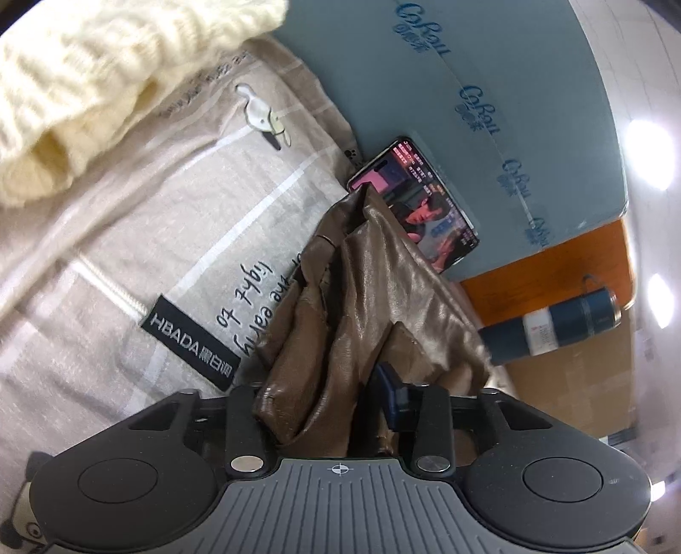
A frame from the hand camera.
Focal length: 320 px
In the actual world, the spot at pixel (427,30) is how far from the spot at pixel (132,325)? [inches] 10.4 inches
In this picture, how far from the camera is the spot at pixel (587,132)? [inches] 8.1 inches
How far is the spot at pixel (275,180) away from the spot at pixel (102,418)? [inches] 6.2 inches
